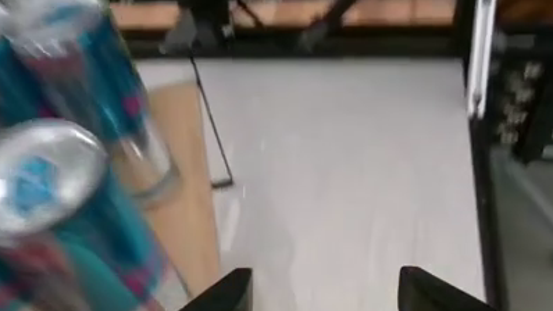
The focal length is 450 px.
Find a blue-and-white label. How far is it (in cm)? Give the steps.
Position in the image: (34, 182)
Edges: (11, 186), (56, 186)
Size in pixels = 56 - 11 = 45 px
Physical size: about 1.6 cm
Distance = focal length * physical size / size in pixels = 450 * 1.6 / 45 = 16.0 cm
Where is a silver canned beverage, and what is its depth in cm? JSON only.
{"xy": [46, 208], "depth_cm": 14.9}
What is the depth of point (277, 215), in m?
0.488
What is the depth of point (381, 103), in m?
0.577
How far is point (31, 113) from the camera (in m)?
0.260
